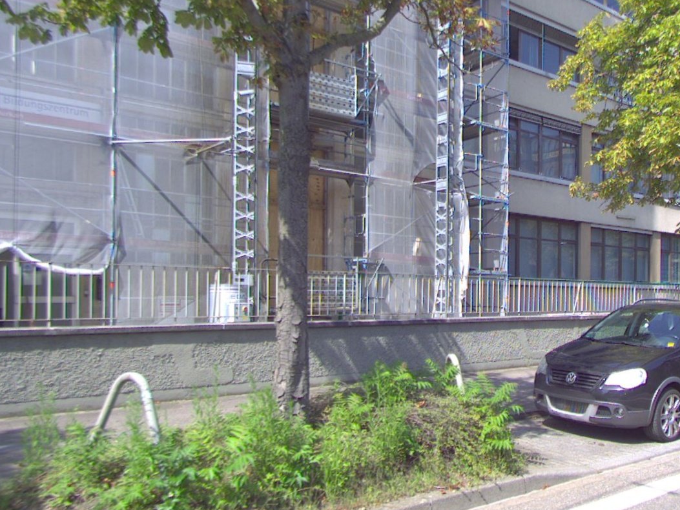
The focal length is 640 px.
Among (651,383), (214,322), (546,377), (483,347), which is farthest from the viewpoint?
(483,347)

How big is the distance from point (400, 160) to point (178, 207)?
18.6ft

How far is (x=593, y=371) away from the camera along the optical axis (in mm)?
6729

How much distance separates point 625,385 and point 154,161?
11.1 metres

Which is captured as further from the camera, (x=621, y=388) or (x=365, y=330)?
(x=365, y=330)

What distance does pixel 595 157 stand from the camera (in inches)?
528

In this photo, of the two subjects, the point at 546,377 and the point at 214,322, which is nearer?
the point at 546,377

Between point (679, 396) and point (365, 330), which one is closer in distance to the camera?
point (679, 396)

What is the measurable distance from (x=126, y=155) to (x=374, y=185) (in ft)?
20.3

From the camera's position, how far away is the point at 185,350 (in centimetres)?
866

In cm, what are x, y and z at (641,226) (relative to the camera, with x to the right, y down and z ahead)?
(1461, -136, 2954)

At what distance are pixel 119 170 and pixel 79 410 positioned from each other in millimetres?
6751

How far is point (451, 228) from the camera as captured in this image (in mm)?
16929

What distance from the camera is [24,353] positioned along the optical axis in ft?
25.4

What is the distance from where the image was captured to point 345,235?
16477 millimetres

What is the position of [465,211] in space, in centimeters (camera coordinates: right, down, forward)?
(343, -114, 1722)

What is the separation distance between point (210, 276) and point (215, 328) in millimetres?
686

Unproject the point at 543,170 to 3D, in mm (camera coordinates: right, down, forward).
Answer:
(8468, -3425, 26006)

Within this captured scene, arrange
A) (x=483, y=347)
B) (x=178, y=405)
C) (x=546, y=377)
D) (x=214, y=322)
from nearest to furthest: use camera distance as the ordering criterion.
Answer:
(x=546, y=377) → (x=178, y=405) → (x=214, y=322) → (x=483, y=347)

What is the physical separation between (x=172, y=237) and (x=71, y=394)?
5.62m

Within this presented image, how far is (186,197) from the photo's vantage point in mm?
13298

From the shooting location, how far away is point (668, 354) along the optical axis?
6622mm

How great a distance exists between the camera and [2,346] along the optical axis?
7.63m
